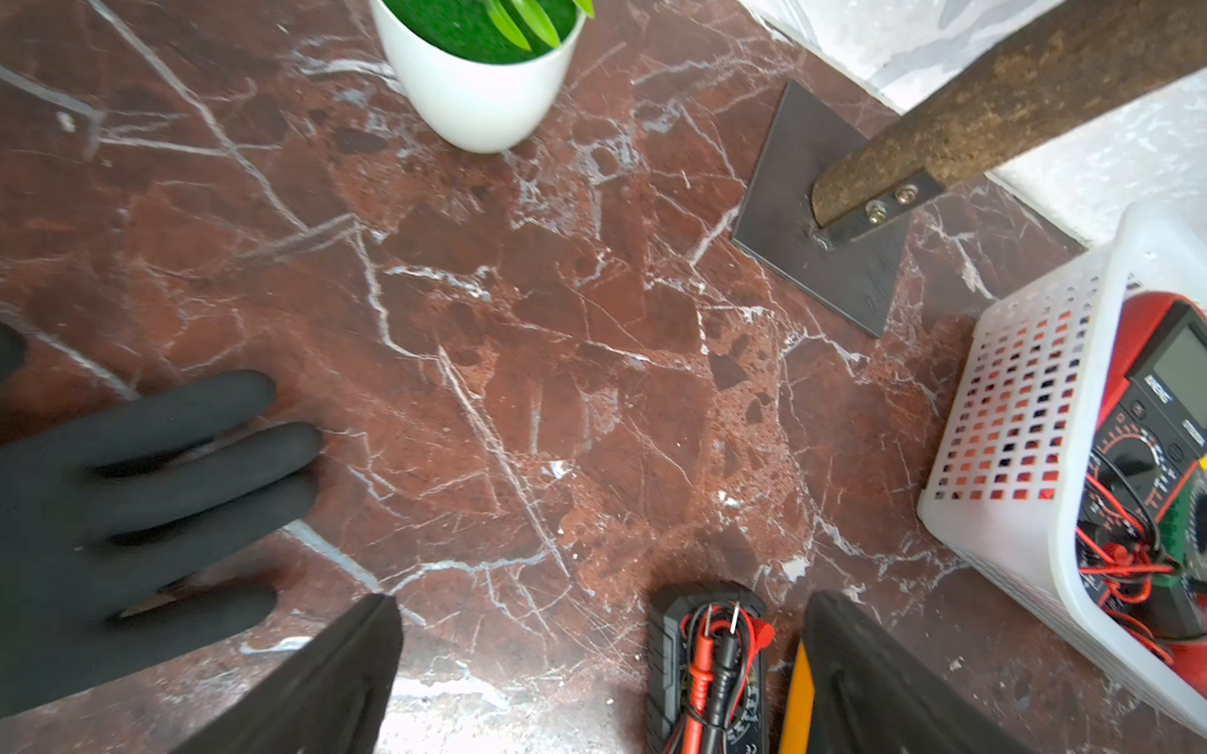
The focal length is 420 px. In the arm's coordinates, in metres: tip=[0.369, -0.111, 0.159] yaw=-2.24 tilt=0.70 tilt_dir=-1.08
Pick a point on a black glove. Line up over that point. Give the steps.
Black glove: at (130, 510)
Where the gripper would land: (515, 517)
Gap right in the picture ≈ -0.153 m
Gap up in the picture ≈ 0.013 m
Picture right, in the arm's axes = (cos(yaw), sin(yaw)) = (cos(-2.24), sin(-2.24)) = (-0.620, -0.784)
Picture up, in the arm's axes = (-sin(yaw), cos(yaw)) = (0.784, -0.620)
Move = gap right × picture right + gap up × picture up = -0.153 × (-0.620, -0.784) + 0.013 × (0.784, -0.620) = (0.105, 0.112) m
Goal = tip + move = (0.369, -0.111) + (0.105, 0.112) = (0.474, 0.001) m
Distance to move = √(0.105² + 0.112²) = 0.154 m
Lined up before the move (within 0.02 m)? 0.154 ≥ 0.02, so no
